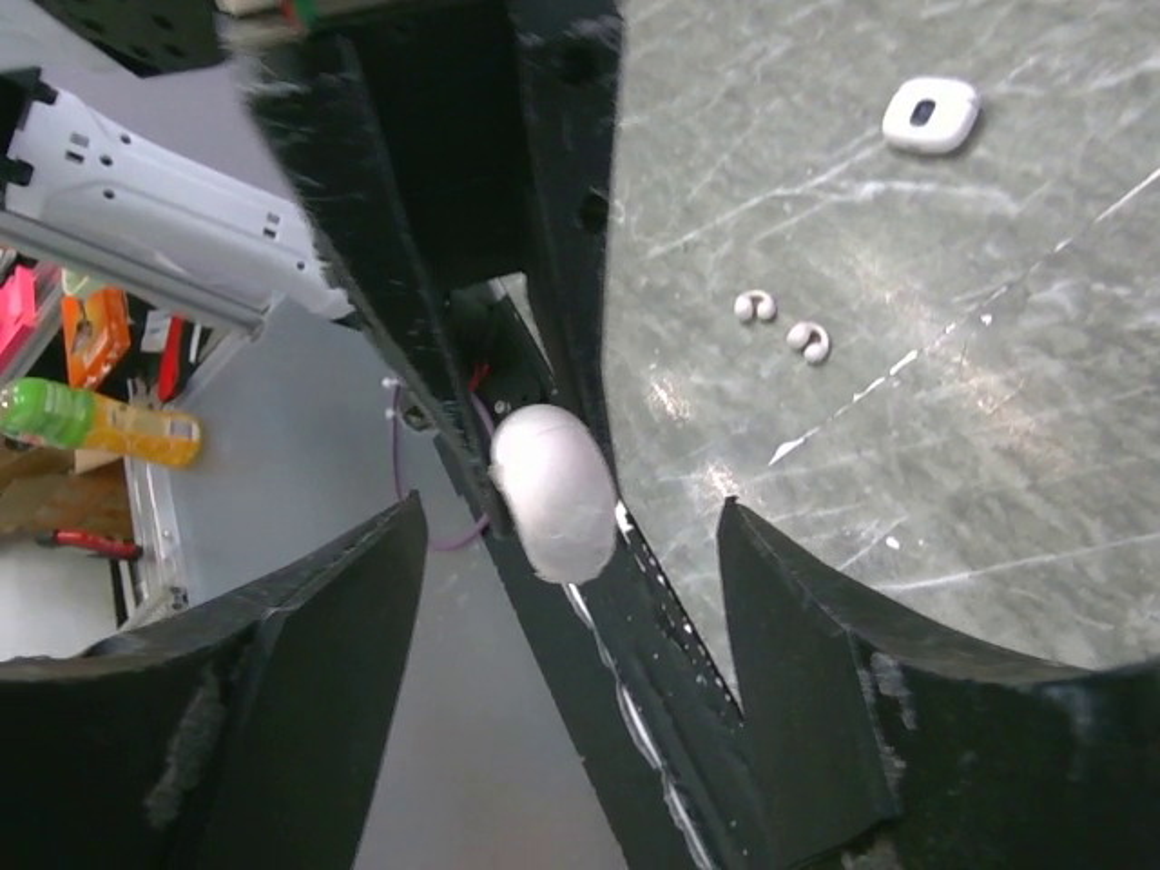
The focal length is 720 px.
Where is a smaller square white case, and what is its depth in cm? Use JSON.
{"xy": [932, 113], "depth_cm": 44.0}
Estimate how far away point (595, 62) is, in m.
0.138
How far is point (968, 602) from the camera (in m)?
0.386
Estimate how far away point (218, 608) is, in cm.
8.9
